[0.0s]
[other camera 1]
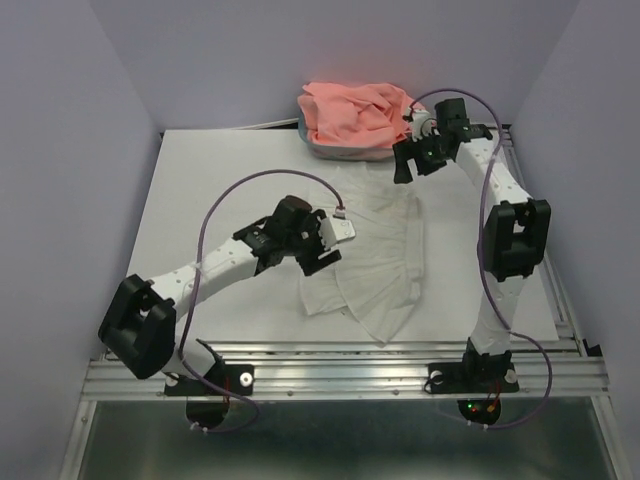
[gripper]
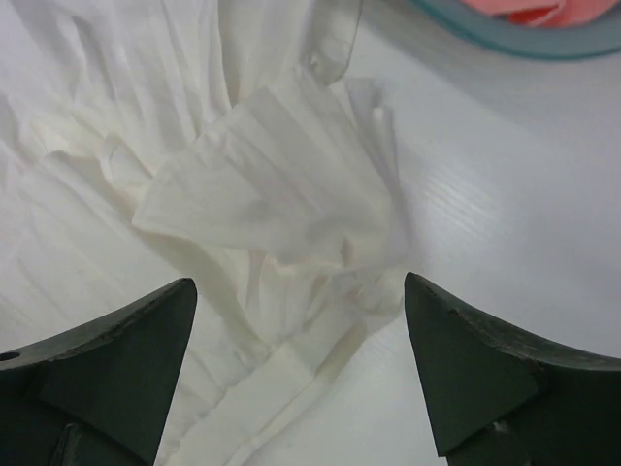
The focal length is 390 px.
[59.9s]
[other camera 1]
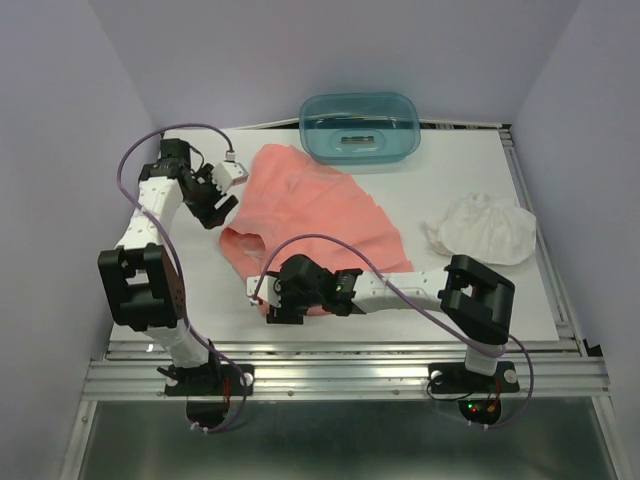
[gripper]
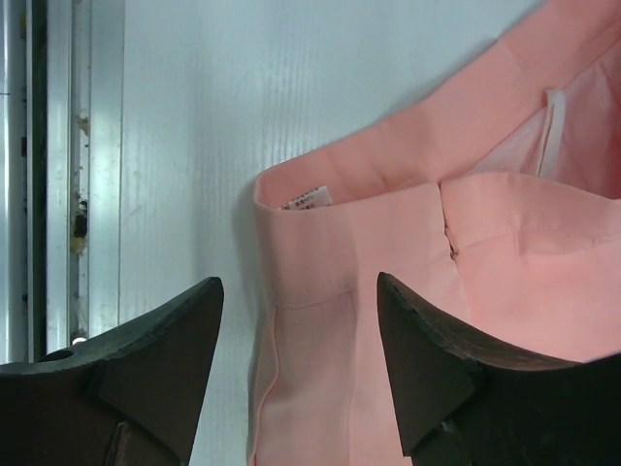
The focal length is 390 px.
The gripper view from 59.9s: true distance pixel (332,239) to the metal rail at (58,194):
128 millimetres
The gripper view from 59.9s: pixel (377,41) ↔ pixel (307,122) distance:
60 millimetres
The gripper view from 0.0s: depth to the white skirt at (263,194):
275 millimetres
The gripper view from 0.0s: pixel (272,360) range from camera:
303 millimetres
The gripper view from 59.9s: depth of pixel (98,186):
176 millimetres
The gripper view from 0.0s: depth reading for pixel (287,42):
256 millimetres
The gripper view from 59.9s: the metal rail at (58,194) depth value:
173 millimetres
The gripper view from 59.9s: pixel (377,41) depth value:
203 millimetres
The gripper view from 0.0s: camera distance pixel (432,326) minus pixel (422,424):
-188 millimetres
